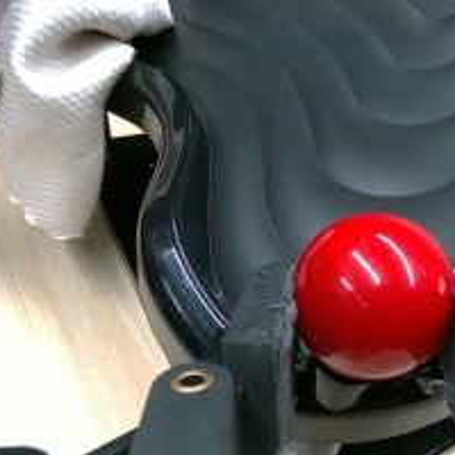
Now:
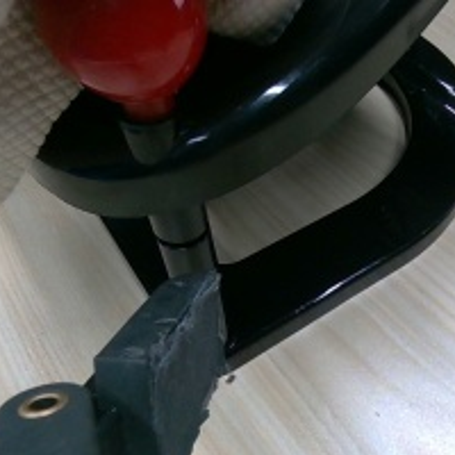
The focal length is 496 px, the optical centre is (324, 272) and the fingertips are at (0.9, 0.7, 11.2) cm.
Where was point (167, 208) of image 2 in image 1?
[322, 439]
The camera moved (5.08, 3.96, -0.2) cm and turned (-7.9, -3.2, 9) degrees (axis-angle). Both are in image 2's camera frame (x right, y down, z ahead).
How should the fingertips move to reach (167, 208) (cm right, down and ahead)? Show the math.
Same point in image 1: (322, 439)
Lens distortion: small
With the camera's turn undone = (322, 439) rotated by (7.9, 3.2, -9) degrees = (369, 363)
Parallax in x = 369 - 167 = 202 px
Pixels from centre = 369 - 324 = 45 px
Depth = (focal length · move right - pixels from centre · move ahead) / parallax = (496 · 5.08 - 45 · (-0.2)) / 202 = (2519.68 - (-9)) / 202 = 2528.68 / 202 = 12.5 cm
Right of the camera = (x - centre x) · depth / focal length = (167 - 324) · 12.5 / 496 = -4.0 cm
Down from the camera = (y - centre y) · depth / focal length = (208 - 272) · 12.5 / 496 = -1.6 cm
From the fingertips = (right, down, depth) - fingertips = (-4.0, -1.6, 12.5) - (0.9, 0.7, 11.2) = (-4.9, -2.3, 1.3) cm
Between the fingers? no
